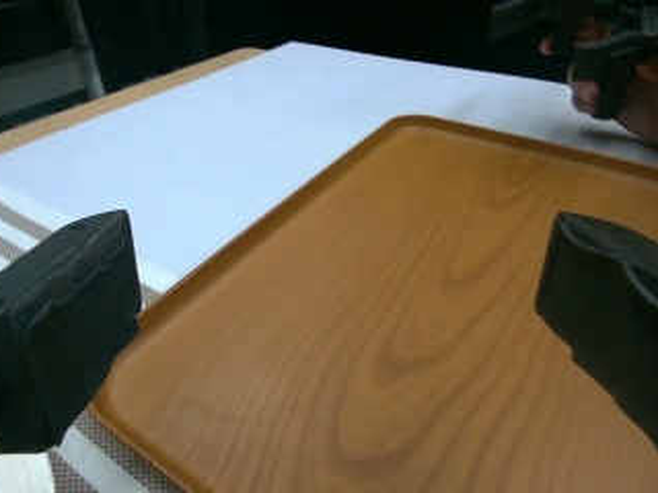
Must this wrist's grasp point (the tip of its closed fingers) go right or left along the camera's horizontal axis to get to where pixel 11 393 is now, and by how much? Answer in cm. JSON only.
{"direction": "left", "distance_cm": 4.9}

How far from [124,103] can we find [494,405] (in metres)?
0.49

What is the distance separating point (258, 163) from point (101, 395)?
0.24 metres

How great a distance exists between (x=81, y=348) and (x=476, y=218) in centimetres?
29.3

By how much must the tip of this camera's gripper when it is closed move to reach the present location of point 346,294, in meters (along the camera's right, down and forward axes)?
(0.006, 0.026, 0.145)

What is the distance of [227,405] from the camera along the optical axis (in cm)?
19.7

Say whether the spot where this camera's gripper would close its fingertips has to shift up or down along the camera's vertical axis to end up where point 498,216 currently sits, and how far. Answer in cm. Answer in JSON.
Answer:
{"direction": "up", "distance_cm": 2.3}

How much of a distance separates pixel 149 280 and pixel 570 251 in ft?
0.78

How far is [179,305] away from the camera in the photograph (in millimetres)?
241

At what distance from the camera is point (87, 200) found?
1.093 ft

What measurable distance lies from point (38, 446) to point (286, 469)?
0.430ft

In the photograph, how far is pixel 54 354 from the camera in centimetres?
6.4

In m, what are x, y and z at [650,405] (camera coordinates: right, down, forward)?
(0.049, 0.024, 0.070)

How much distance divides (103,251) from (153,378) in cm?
14.8

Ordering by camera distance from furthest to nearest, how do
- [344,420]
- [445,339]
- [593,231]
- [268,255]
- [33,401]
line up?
[268,255] → [445,339] → [344,420] → [593,231] → [33,401]

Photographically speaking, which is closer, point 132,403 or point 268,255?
point 132,403

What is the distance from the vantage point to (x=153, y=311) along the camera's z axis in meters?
0.23

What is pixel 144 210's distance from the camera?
0.33m

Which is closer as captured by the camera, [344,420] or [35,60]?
[344,420]

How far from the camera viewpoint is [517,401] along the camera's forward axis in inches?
8.15

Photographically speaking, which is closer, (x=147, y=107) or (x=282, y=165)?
(x=282, y=165)

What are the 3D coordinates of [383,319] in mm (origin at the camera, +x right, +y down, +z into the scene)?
(29, 39, 243)

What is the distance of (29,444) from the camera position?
0.06 metres

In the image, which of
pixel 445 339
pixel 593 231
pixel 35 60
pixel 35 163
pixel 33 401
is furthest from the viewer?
pixel 35 60

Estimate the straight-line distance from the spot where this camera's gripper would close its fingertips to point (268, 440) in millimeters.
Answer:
112

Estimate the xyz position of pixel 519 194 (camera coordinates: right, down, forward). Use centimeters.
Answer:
(14.5, -4.0, 34.9)

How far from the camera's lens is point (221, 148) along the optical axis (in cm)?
40.8
